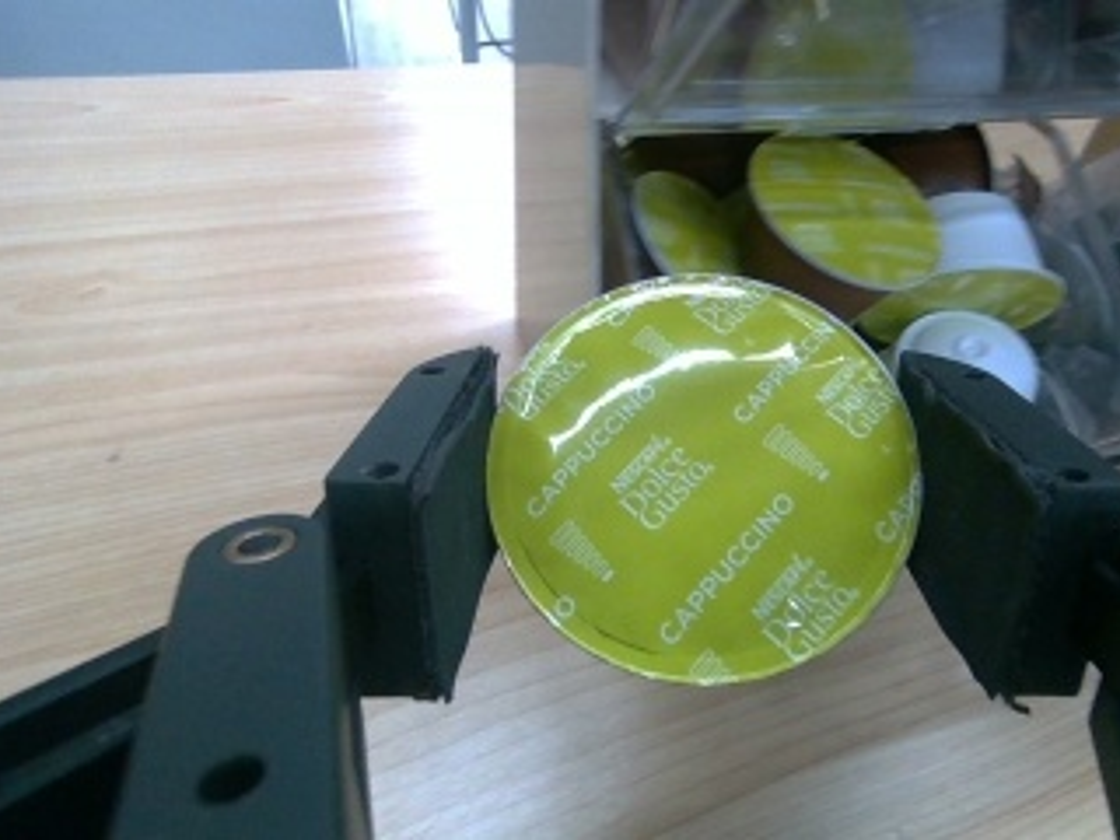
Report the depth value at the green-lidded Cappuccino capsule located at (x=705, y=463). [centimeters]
8.4 cm
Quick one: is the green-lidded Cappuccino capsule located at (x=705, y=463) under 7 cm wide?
yes
